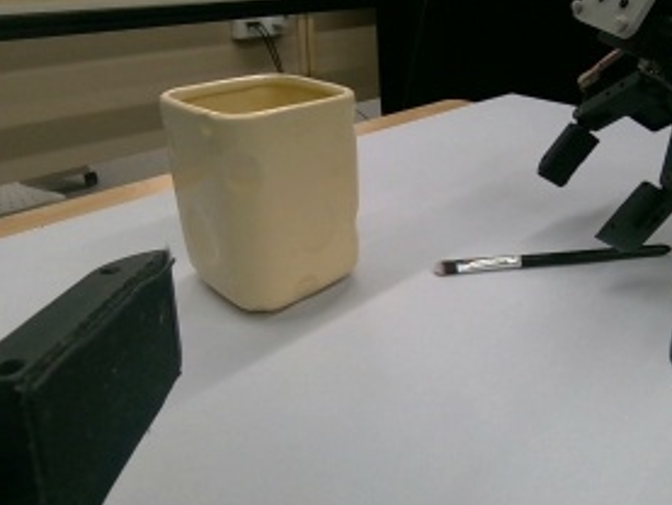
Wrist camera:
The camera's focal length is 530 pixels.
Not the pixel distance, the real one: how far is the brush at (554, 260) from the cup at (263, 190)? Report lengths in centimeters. It's about 18.9cm.
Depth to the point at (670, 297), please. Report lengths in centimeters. I'd estimate 28.6cm.
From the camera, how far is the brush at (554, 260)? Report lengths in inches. Depth: 12.7in.
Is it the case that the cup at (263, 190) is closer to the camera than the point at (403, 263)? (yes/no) Yes
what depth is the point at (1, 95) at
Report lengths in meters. About 1.263m from the camera.
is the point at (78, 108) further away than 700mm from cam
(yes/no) Yes
